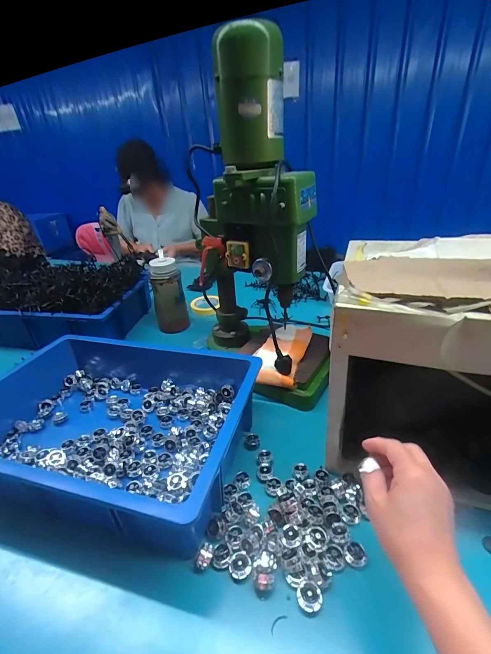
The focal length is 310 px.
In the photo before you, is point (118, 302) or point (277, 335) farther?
point (118, 302)

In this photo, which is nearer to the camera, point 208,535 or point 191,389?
point 208,535

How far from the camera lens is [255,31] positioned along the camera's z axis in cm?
48.5

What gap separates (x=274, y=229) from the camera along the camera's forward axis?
548 mm

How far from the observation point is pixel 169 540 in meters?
0.387

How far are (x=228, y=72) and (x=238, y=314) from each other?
1.508ft

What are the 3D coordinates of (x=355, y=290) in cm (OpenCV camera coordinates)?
(12.5, -4.2, 35.6)

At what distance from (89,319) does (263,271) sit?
521 millimetres

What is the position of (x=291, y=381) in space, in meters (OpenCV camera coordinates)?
(0.087, 0.105, 0.596)

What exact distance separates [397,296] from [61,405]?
2.235 feet

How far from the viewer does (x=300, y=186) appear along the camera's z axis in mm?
521

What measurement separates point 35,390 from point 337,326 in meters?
0.660

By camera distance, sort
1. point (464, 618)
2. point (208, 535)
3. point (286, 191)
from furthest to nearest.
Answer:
point (286, 191)
point (208, 535)
point (464, 618)

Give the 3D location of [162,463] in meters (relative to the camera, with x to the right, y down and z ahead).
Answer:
(-0.130, 0.215, 0.491)

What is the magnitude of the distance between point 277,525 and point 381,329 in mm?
280

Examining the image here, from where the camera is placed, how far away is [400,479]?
11.48 inches

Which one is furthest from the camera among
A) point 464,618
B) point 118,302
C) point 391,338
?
point 118,302

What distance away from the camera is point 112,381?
69.7 cm

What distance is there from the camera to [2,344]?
990 mm

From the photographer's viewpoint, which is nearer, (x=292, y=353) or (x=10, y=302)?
(x=292, y=353)

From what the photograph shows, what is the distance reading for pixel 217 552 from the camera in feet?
1.246

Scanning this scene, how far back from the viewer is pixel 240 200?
1.903 ft

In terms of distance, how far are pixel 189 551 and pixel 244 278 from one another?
0.901m
